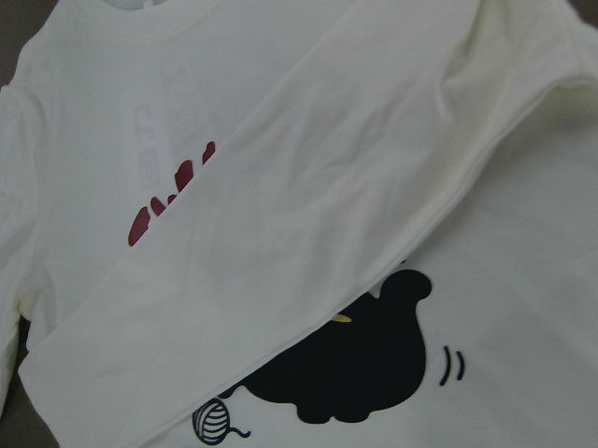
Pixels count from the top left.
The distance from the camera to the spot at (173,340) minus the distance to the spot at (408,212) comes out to 2.9 in.
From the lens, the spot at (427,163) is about 9.4 in away.
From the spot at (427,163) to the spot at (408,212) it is 1.1 in.
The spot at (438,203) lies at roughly 9.3 in from the camera.
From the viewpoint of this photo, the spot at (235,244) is 11.6 in away.
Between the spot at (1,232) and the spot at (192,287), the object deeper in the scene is the spot at (1,232).
